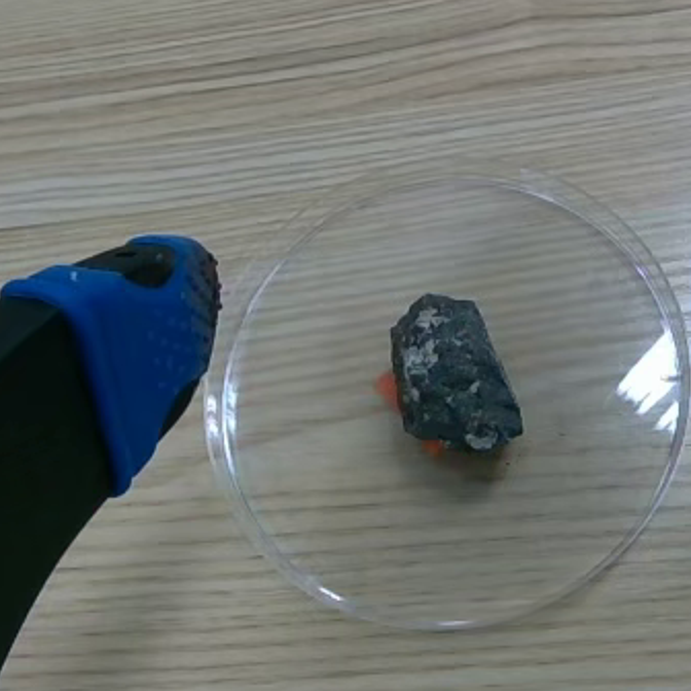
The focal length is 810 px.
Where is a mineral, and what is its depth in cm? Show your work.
Location: (455, 377)
Opposite edges: (414, 303), (477, 455)
Span in pixels = √((477 − 414)² + (455 − 303)²) = 165 px
Real span ≈ 3.0 cm
Distance = focal length × real span ÷ span in pixels = 810 × 3.0 ÷ 165 = 14.7 cm
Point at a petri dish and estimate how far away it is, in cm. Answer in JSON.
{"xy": [272, 529], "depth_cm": 15.1}
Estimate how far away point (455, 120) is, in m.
0.186
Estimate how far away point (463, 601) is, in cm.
14.1
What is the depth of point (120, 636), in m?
0.146
